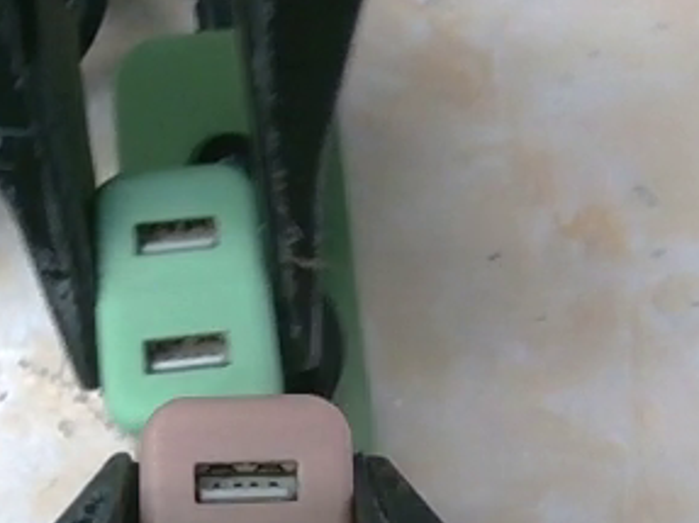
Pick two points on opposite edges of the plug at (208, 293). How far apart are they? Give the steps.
Physical span ~ 2.5 cm
Opposite edges: (99, 308), (268, 285)
Span in the image = sqrt((268 - 99)**2 + (308 - 285)**2) = 171 px
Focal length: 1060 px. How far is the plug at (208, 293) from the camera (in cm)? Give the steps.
Distance = focal length * physical span / span in the image = 1060 * 2.5 / 171 = 15.5 cm
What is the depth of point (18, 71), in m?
0.127
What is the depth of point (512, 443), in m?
0.225
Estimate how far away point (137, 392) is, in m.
0.152
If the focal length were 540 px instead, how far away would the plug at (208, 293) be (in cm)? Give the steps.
Distance = focal length * physical span / span in the image = 540 * 2.5 / 171 = 7.9 cm
